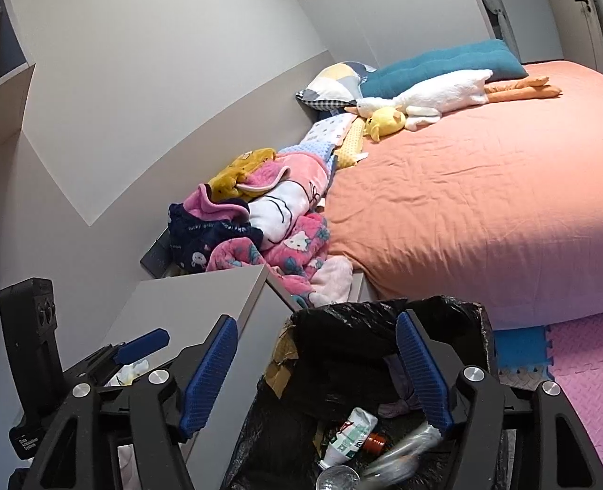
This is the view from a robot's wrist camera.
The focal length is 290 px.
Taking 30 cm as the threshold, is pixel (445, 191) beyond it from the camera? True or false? true
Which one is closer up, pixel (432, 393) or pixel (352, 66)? pixel (432, 393)
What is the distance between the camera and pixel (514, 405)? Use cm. 6.0 cm
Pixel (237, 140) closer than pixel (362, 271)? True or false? false
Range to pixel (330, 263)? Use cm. 80.2 cm
